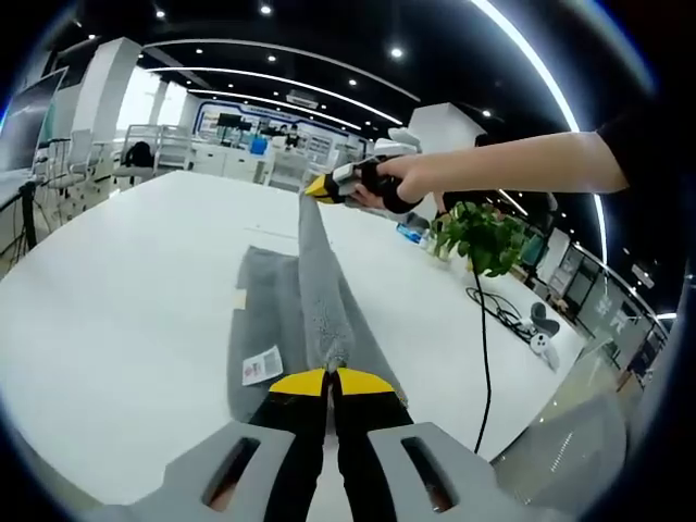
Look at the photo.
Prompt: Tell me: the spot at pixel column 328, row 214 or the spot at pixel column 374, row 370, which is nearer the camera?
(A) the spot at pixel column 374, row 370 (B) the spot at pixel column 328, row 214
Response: (A)

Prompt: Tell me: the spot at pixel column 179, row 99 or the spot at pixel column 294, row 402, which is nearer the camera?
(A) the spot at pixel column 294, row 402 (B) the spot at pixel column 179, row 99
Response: (A)

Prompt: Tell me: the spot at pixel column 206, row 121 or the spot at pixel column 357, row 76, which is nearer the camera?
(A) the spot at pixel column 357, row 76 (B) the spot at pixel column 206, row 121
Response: (A)

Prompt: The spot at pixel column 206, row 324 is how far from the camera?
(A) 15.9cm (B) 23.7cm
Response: (B)

